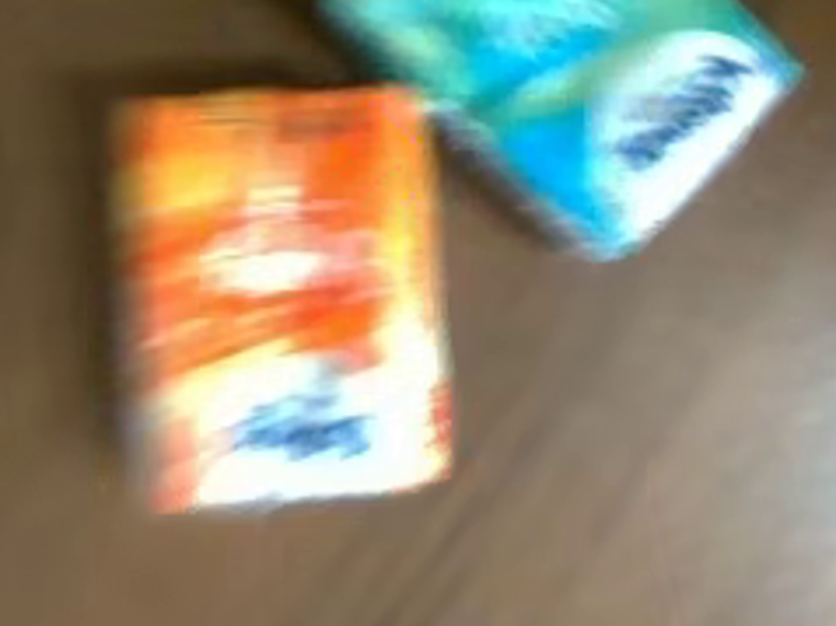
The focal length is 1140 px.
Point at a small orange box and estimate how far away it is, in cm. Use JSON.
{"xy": [278, 183], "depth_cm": 20.4}
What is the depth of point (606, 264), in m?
0.239
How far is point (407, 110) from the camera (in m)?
0.213
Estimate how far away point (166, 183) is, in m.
0.203
